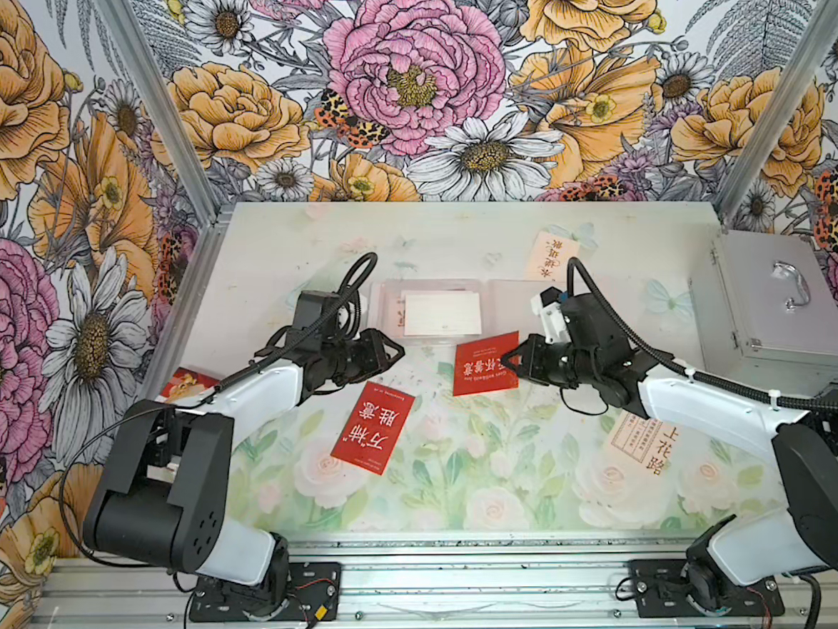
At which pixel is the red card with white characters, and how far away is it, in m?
(370, 436), 0.899 m
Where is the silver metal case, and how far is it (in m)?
(784, 290), 0.914 m
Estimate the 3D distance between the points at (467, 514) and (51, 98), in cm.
86.1
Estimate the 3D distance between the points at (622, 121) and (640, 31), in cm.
18.7
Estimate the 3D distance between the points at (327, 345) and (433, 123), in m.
0.534
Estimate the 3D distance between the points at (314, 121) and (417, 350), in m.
0.508
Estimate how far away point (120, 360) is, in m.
0.938
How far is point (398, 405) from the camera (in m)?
0.940
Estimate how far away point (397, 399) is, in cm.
94.1
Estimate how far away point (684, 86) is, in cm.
104.6
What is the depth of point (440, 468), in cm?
86.7
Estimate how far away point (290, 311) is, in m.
1.062
